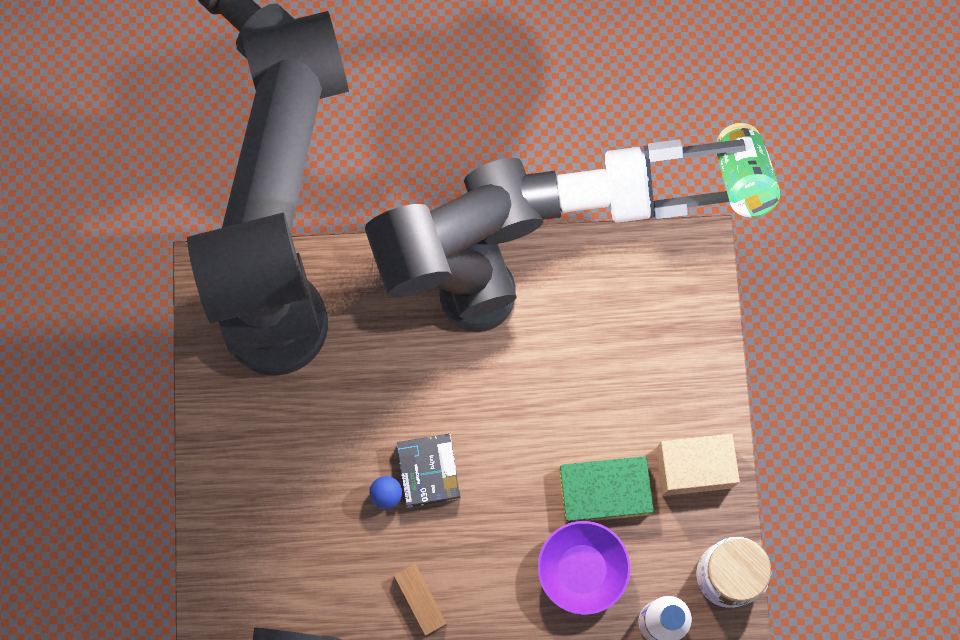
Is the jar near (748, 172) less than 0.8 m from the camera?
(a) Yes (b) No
b
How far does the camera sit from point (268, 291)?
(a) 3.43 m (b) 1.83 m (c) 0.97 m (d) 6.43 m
b
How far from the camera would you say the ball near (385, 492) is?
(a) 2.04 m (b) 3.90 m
a
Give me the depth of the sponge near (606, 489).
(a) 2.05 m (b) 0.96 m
a
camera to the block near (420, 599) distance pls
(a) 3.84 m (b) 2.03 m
b
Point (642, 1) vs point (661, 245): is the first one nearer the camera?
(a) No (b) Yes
a
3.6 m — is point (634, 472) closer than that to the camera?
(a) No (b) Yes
b
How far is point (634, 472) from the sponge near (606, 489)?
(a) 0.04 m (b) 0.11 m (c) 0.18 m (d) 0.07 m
a
